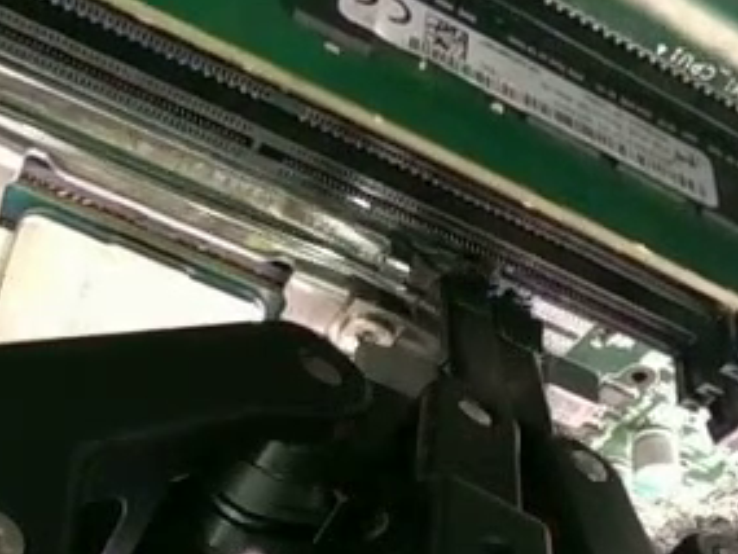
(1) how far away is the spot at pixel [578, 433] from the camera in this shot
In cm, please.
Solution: roughly 17.6cm
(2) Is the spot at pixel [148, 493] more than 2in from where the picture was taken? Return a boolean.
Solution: true
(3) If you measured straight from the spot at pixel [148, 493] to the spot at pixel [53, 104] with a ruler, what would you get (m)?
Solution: roughly 0.067m
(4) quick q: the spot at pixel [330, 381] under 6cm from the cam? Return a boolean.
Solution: false
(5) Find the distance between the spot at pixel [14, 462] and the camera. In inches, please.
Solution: roughly 3.1in
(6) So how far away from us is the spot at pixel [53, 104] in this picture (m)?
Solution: roughly 0.141m
